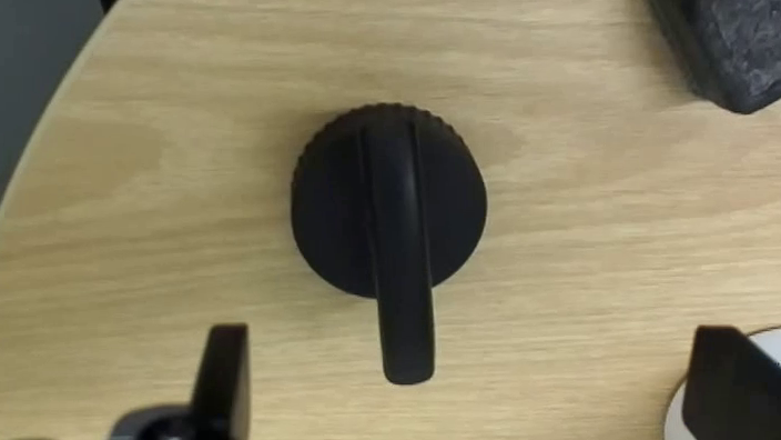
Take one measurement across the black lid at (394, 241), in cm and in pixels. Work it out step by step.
True span ≈ 6.6 cm
Edge pixels: (290, 204), (463, 266)
Span in pixels = √((463 - 290)² + (266 - 204)²) = 184 px
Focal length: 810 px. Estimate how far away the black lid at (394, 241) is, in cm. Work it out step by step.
Distance from the camera = focal length × true span / span in pixels = 810 × 6.6 / 184 = 29.1 cm
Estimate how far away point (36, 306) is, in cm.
31.3
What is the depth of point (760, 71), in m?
0.252
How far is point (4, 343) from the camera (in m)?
0.322
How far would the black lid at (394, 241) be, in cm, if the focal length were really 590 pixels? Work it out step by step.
Distance from the camera = focal length × true span / span in pixels = 590 × 6.6 / 184 = 21.2 cm
